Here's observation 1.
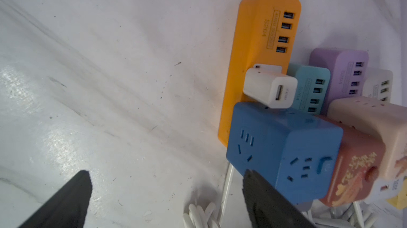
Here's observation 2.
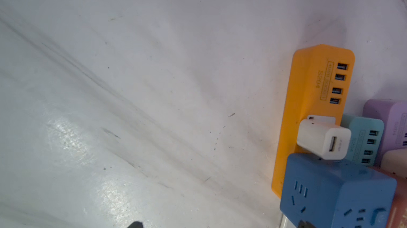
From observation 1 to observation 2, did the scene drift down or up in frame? down
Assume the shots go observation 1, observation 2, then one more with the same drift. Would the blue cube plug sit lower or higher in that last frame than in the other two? lower
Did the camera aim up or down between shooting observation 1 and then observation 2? up
